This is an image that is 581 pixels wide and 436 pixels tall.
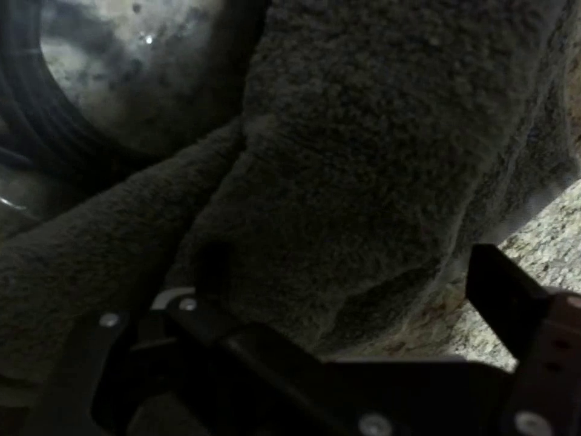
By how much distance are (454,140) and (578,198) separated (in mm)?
255

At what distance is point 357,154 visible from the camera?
0.146 m

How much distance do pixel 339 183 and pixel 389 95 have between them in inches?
1.25

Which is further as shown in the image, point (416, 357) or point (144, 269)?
point (416, 357)

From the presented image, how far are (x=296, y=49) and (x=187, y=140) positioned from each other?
0.217 feet

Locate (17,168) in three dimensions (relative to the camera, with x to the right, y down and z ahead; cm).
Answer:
(-10.2, -1.9, 16.1)

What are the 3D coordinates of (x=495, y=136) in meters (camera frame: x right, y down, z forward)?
(0.067, -0.027, 0.150)

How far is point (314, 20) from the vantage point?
5.63 inches

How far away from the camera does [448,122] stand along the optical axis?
14.6cm

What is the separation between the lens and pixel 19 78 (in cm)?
15.0

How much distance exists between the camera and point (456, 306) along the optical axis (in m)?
0.333

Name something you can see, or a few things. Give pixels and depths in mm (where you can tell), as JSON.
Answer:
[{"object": "coiled black cable", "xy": [17, 91]}, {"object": "counter", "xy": [561, 242], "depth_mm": 360}]

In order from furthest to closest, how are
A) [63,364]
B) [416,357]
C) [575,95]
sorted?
[416,357], [575,95], [63,364]

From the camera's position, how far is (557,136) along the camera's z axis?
28.7 centimetres

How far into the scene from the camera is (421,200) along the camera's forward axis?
0.154 meters

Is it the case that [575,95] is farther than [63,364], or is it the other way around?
[575,95]

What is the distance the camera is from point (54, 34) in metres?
0.149

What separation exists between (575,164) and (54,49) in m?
0.314
